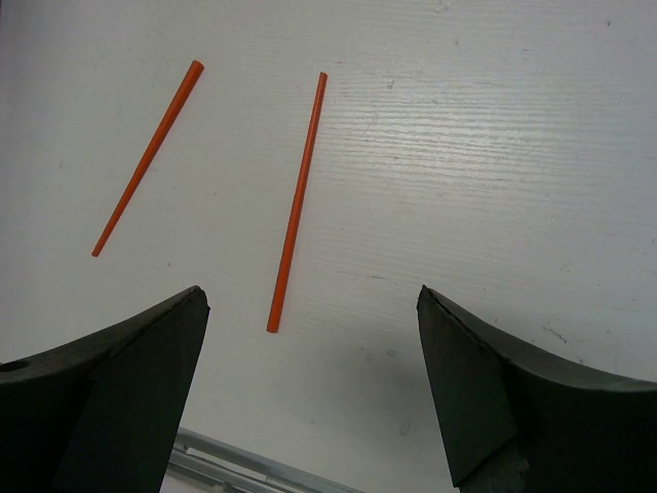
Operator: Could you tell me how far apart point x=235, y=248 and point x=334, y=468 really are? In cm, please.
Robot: About 17.9 cm, straight-line.
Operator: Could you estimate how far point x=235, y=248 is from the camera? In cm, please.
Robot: Somewhere near 30.7 cm.
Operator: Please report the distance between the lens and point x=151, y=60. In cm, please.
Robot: Looks like 32.1 cm.
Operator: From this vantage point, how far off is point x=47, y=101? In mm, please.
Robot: 358 mm.
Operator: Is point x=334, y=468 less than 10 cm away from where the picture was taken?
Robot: No
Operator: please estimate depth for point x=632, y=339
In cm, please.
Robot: Roughly 22.9 cm.
